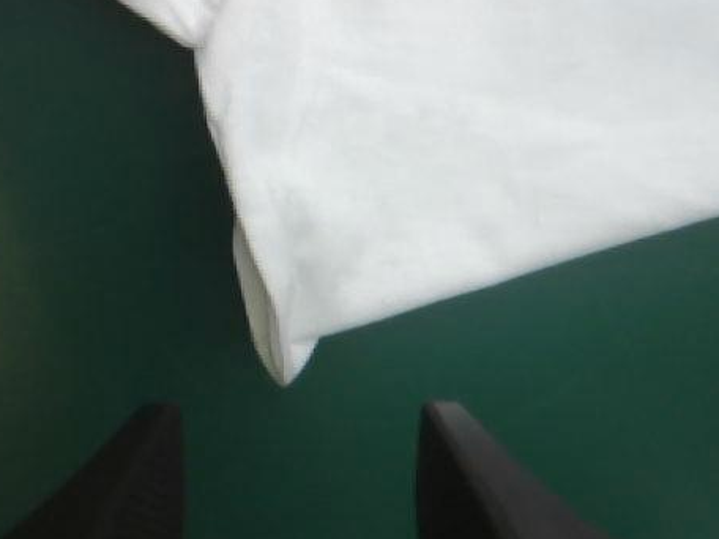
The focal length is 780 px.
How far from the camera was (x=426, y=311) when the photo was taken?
20.6 centimetres

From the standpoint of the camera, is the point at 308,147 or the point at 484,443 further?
the point at 308,147

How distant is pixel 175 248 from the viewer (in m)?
0.19

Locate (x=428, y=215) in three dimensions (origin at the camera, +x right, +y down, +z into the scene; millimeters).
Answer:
(17, -14, 195)

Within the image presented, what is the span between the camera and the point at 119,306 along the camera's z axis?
0.627 ft

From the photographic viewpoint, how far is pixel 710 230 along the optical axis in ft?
0.70

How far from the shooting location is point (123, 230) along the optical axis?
186mm

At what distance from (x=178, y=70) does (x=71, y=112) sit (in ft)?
0.09

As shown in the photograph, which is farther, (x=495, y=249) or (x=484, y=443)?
(x=495, y=249)

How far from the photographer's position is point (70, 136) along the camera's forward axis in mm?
177

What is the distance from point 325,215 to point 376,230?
1.5 cm

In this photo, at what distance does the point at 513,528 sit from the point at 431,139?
12.1 cm

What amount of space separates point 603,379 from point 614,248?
36 mm

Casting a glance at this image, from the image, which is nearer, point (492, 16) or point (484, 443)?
point (484, 443)

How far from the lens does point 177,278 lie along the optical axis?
192 mm

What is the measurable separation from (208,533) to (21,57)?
0.13 m

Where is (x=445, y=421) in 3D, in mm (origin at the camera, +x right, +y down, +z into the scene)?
(12, 21, 110)

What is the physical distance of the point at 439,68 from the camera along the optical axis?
0.18 m

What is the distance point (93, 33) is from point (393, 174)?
77mm

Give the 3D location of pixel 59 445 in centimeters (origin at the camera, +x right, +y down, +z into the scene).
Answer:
(-7.7, 4.5, 19.8)

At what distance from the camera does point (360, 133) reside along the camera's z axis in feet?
0.61
